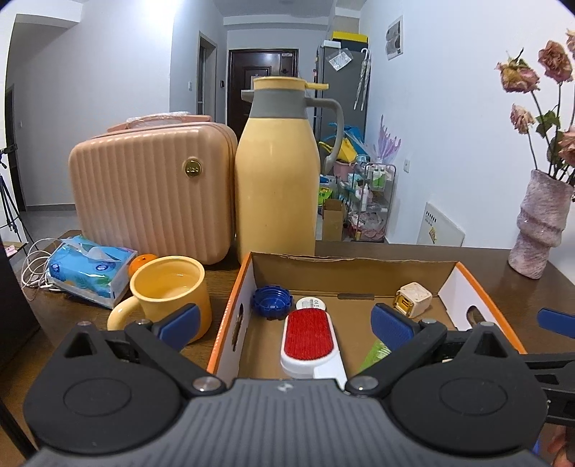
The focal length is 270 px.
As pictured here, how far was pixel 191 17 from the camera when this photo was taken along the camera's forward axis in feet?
6.952

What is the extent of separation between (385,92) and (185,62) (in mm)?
2102

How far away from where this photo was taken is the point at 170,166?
361mm

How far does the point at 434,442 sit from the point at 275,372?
10.44 inches

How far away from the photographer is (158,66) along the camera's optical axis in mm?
1984

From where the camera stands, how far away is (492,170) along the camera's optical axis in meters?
0.834

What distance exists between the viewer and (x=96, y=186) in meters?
0.366

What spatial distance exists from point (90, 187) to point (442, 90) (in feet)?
5.254

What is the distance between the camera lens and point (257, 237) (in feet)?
1.386

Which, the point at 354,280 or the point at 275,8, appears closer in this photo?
the point at 354,280

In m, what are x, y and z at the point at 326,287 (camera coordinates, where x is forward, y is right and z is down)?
(0.393, 0.060, 0.071)

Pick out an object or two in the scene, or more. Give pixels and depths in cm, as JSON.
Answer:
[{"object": "mug", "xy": [169, 287], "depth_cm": 34.1}]

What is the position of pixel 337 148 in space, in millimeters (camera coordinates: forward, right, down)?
(405, 81, -144)

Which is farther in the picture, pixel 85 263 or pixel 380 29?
pixel 380 29

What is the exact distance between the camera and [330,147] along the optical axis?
2581 millimetres

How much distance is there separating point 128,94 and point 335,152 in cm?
271.9

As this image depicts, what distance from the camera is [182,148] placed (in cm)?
35.0

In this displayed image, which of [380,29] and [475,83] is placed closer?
[475,83]
